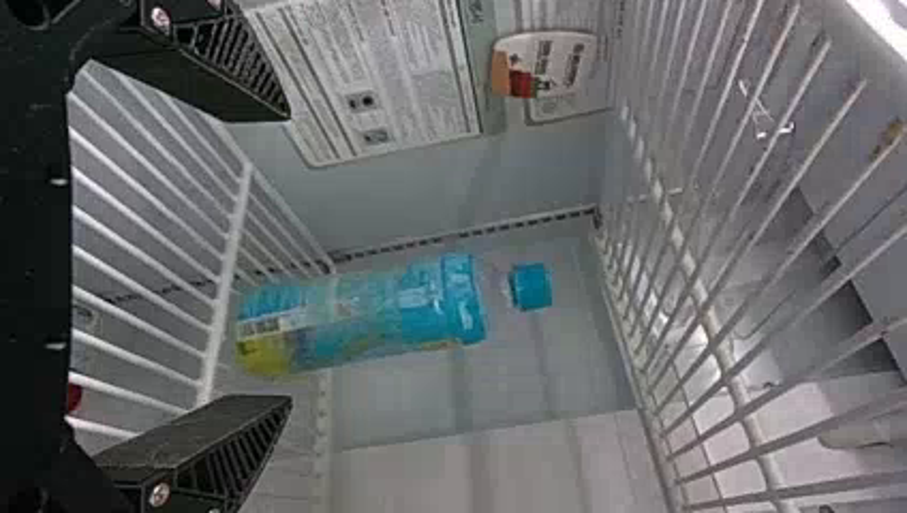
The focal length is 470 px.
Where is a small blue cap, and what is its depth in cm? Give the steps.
Pixel: (533, 287)
Edge pixels: (530, 263), (530, 308)
Size in the image = 308 - 263 = 45 px
True size ≈ 2.8 cm
Distance from the camera = focal length * true size / size in the image = 470 * 2.8 / 45 = 29.2 cm
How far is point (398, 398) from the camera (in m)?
0.445
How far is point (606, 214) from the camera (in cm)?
42.7
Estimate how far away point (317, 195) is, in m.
0.409
